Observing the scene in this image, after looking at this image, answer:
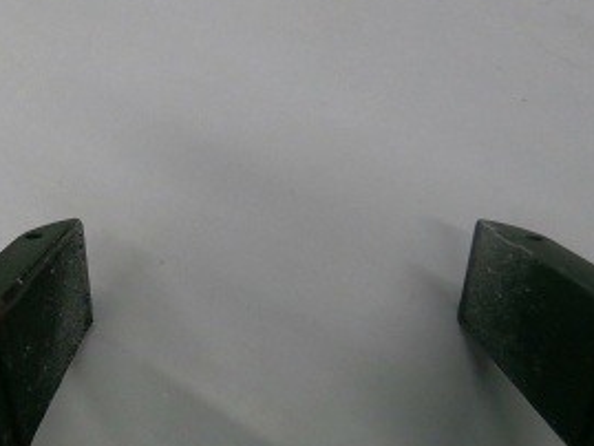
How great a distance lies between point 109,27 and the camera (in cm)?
13.4

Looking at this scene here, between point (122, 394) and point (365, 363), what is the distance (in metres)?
0.05

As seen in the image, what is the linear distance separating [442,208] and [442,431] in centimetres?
4.9

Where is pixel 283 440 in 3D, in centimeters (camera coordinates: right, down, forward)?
(-0.3, 4.1, 9.0)

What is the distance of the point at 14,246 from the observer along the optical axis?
72 millimetres

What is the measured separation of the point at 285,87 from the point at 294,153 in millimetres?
22

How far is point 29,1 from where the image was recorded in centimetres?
13.6

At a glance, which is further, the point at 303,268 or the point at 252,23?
the point at 252,23

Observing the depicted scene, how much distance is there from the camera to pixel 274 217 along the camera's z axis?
0.11 metres

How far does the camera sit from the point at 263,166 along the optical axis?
11.8cm

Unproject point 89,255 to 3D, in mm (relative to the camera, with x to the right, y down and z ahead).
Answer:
(-46, 7, 102)

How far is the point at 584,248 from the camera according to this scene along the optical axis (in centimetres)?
11.7

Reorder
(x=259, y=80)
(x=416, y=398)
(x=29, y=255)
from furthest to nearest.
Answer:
(x=259, y=80)
(x=416, y=398)
(x=29, y=255)

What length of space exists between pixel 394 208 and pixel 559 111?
56mm

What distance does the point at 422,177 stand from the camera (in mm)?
121

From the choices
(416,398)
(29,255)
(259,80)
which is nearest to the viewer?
(29,255)

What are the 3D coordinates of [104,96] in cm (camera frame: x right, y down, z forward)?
(-5.1, -3.4, 12.2)

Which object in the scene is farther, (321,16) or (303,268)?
(321,16)

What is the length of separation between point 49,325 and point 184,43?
9.3cm

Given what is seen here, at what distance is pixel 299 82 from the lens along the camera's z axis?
0.13m

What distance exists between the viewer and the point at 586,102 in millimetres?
138

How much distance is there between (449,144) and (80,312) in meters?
0.10
